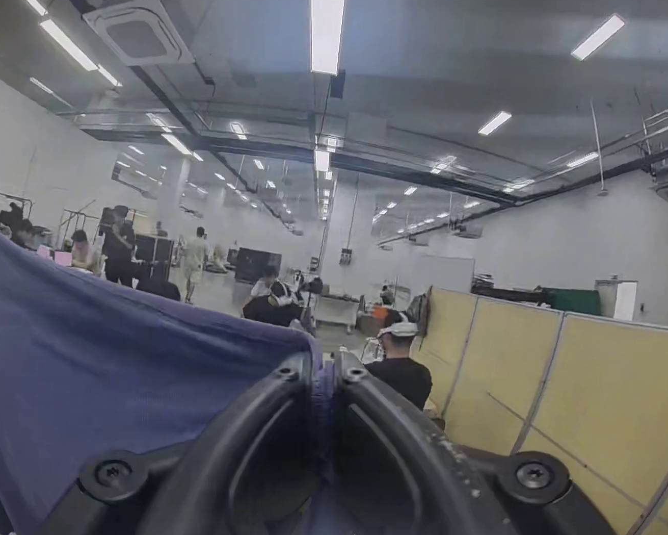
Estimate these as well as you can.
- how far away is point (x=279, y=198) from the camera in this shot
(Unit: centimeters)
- Its depth is about 765.7 centimeters.
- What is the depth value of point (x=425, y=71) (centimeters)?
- 445.0 centimeters, roughly.
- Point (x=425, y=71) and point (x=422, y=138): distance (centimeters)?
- Close to 258.8 centimeters.
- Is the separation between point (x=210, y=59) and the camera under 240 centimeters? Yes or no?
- No
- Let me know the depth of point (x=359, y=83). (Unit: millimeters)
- Maybe 5278 millimeters.
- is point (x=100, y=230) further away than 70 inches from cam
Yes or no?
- Yes
